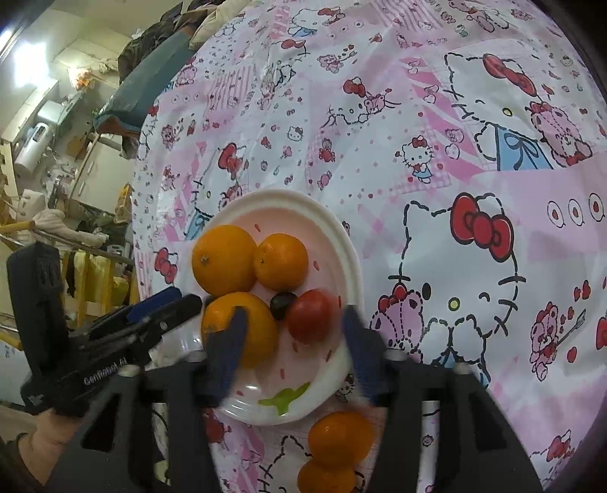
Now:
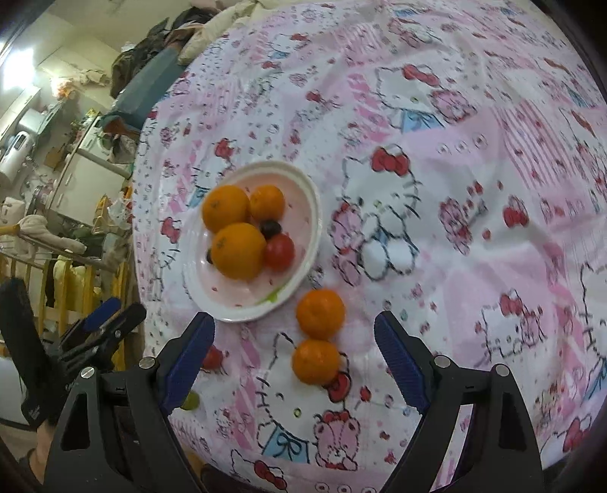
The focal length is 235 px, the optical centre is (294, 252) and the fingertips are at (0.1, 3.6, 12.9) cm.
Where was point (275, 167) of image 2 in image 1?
[292, 201]
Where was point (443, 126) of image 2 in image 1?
[552, 167]
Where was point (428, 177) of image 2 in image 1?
[534, 268]
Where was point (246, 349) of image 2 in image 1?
[250, 436]
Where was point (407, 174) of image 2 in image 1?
[508, 259]
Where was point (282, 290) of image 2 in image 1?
[296, 399]
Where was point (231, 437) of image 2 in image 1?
out of view
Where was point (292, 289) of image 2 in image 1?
[309, 405]
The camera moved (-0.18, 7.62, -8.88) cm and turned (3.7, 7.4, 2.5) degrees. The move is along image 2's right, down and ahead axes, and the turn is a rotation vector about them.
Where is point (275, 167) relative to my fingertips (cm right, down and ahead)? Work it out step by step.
Match in image 1: (292, 201)
Lens distortion: too large to triangulate
Depth ≈ 26.9 cm
Right of the camera ≈ -2.3 cm
Down from the camera ≈ -10.3 cm
Offset = (right, down, depth) − fingertips = (-2.3, -10.3, 26.9) − (0.1, 3.6, 12.9) = (-2.4, -13.9, 14.0) cm
Between the fingers? no
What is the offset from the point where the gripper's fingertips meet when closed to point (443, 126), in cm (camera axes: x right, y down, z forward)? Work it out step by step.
Match in image 1: (552, 167)
Lens distortion: too large to triangulate
Depth ≈ 18.2 cm
Right of the camera ≈ 15.7 cm
Down from the camera ≈ -13.3 cm
Offset = (right, down, depth) − fingertips = (15.7, -13.3, 18.2) − (0.1, 3.6, 12.9) = (15.6, -16.9, 5.3) cm
Between the fingers? no
